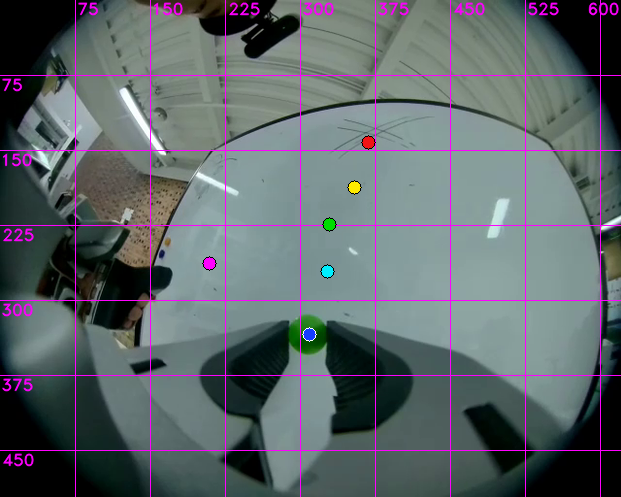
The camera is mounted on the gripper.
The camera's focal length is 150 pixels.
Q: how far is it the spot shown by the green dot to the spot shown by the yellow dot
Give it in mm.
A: 63 mm
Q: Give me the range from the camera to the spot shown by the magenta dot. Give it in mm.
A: 230 mm
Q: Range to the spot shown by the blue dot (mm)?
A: 100 mm
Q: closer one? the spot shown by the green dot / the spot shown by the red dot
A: the spot shown by the green dot
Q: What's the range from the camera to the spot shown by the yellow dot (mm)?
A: 183 mm
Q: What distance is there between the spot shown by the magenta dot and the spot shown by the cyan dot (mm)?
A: 208 mm
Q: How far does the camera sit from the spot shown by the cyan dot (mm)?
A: 158 mm
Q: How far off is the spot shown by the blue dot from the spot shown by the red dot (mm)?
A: 279 mm
